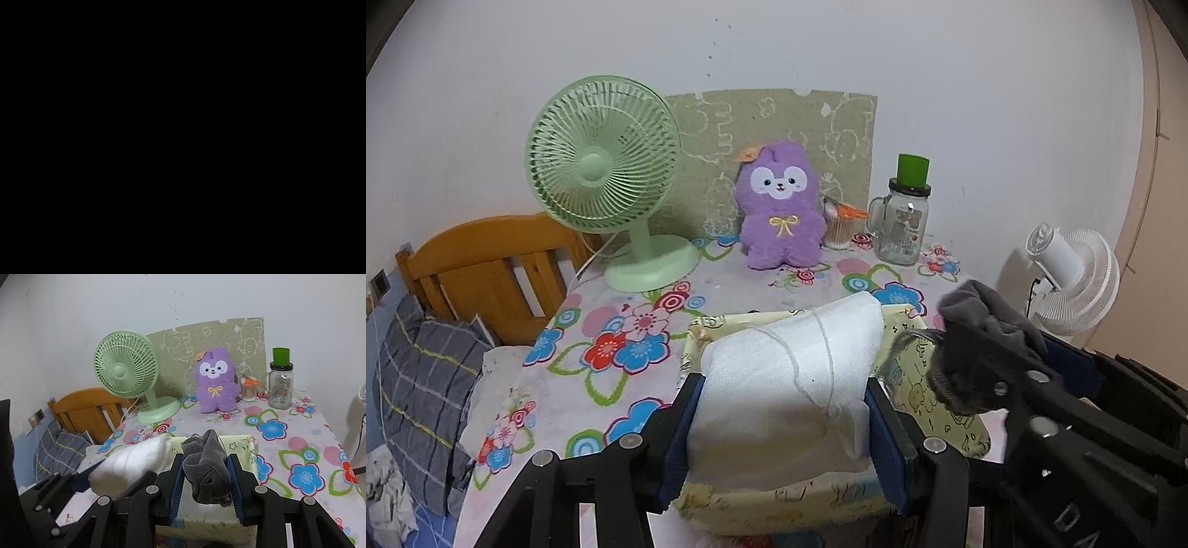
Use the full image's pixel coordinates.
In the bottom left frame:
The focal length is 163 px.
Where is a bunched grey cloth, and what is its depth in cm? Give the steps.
Pixel: (205, 469)
Edges: (184, 473), (226, 466)
Apparent span = sqrt((226 - 184)^2 + (473 - 466)^2) = 43 px
Real span: about 2.8 cm
Depth = focal length * real span / apparent span = 163 * 2.8 / 43 = 10.6 cm
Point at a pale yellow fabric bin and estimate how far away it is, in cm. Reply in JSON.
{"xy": [249, 448], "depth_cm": 24.1}
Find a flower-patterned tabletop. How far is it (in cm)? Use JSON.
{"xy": [299, 448], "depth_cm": 33.0}
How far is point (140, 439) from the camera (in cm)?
46.8
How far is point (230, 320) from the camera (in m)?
0.48
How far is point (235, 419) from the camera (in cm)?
47.7
